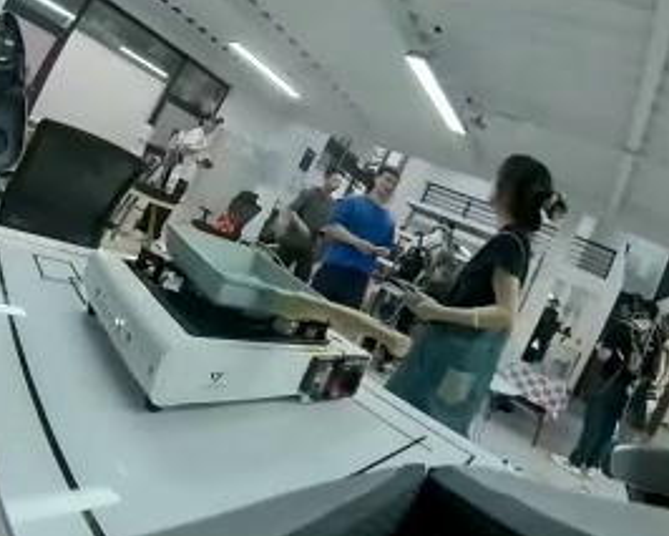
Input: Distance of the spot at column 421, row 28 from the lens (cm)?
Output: Roughly 285.2cm.
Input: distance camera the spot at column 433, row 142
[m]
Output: Roughly 4.500m.
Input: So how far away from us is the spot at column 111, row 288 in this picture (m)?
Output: Roughly 0.425m.
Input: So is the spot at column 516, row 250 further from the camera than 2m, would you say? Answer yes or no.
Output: No.
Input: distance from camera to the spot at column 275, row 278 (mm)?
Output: Roughly 586mm.
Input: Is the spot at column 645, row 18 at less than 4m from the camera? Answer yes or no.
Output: Yes.
